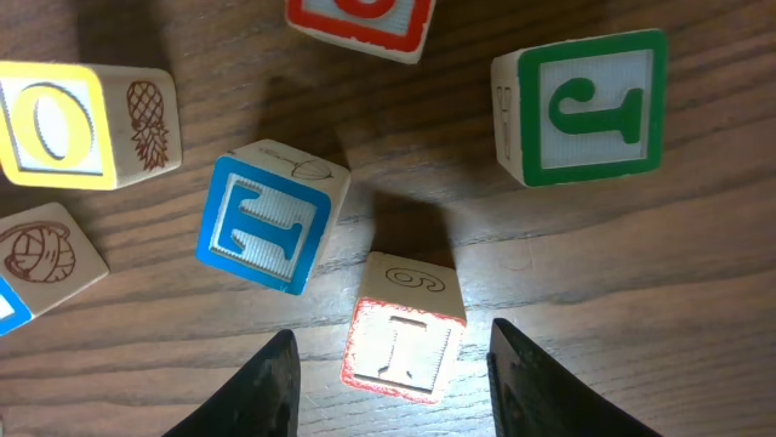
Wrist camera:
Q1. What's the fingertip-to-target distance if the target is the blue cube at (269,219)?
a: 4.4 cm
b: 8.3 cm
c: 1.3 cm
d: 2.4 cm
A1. a

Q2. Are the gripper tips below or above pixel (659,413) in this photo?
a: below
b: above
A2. b

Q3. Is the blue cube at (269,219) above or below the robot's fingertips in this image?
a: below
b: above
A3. b

